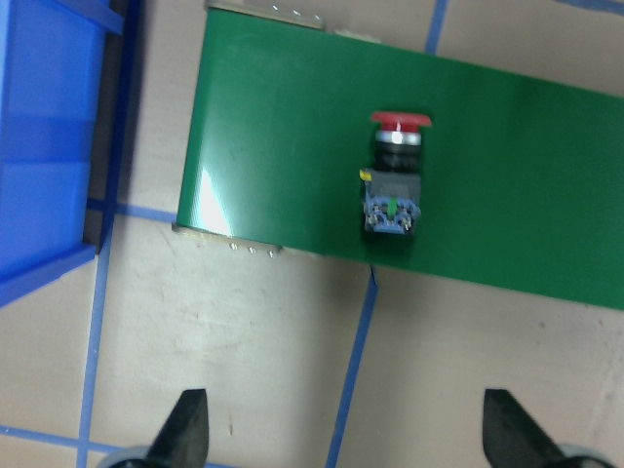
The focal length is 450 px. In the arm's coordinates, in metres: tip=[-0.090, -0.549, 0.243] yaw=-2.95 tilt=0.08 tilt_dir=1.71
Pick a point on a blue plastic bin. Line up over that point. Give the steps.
Blue plastic bin: pixel (51, 38)
Where the gripper would land: (329, 248)
Offset right in the image: about -0.183 m
Offset up in the image: about 0.161 m
Image right, in the arm's axes = (cos(yaw), sin(yaw)) = (cos(-2.95), sin(-2.95)) = (-0.982, -0.190)
Image up, in the arm's axes = (-sin(yaw), cos(yaw)) = (0.190, -0.982)
Move = offset right * image right + offset up * image up = -0.183 * (-0.982, -0.190) + 0.161 * (0.190, -0.982) = (0.210, -0.123) m
Target = tip + move = (-0.090, -0.549) + (0.210, -0.123) = (0.120, -0.672) m
Length of the move = sqrt(0.210^2 + (-0.123)^2) = 0.243 m
Lined up already (within 0.02 m)? 0.243 >= 0.02, so no
